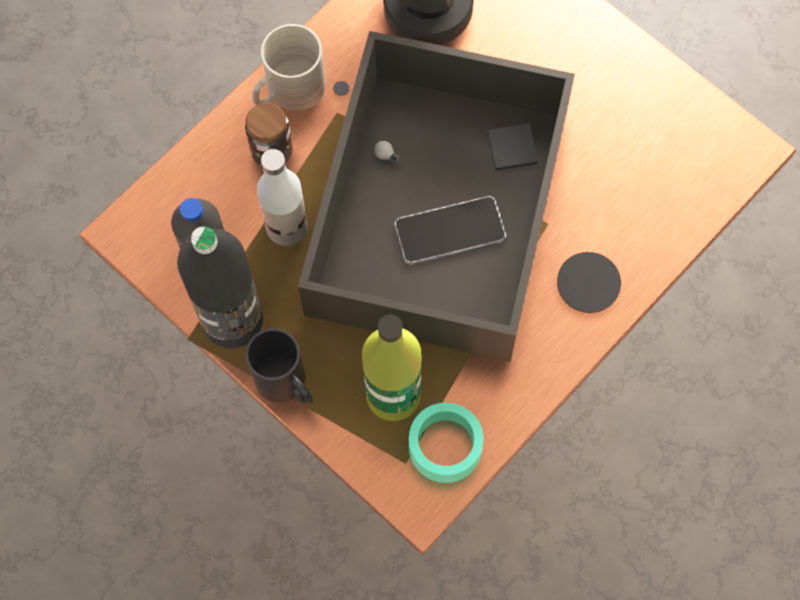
What's the z-distance of the bottle seen at 281,201 from the camera?
6.8 feet

What's the z-distance of the bulb seen at 385,152 from the camera?
7.3 feet

What's the z-distance of the surface at 203,84 from the camera?
9.9 feet

What's the z-distance of the mug seen at 277,361 from the camera?
7.0 feet

What's the z-distance of the surface at 43,274 from the camera?
9.5 feet

What's the z-distance of the tile seen at 512,146 from the camera?
7.3 feet

